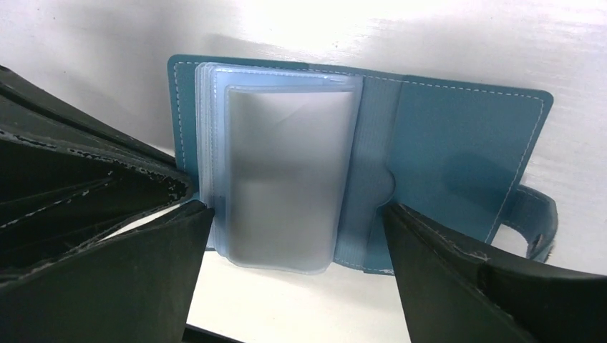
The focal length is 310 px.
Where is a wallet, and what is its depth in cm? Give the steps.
Pixel: (445, 135)
Opposite edges: (176, 158), (519, 182)
Size in pixels = √((519 − 176)² + (182 − 158)²) = 344 px
Actual size ≈ 15.2 cm
Depth = focal length × actual size / size in pixels = 310 × 15.2 / 344 = 13.7 cm
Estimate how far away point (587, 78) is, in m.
0.123
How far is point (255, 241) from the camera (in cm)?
14.4
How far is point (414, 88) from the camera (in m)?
0.126
